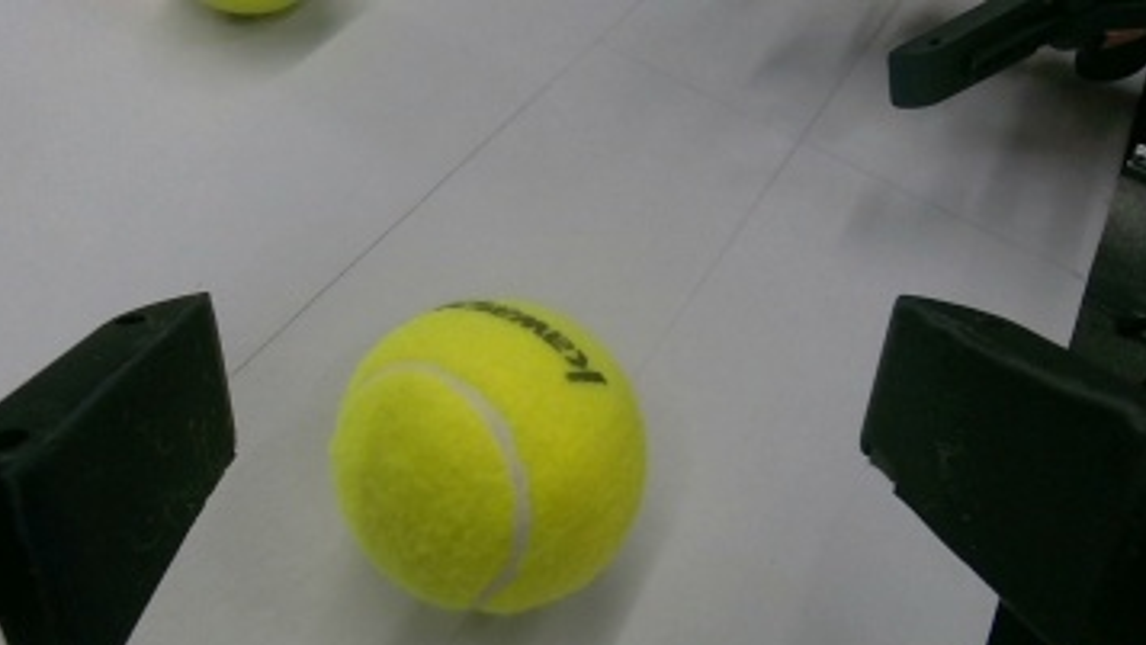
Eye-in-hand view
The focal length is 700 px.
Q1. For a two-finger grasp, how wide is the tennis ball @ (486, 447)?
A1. The estimated width of the tennis ball @ (486, 447) is 0.061 m.

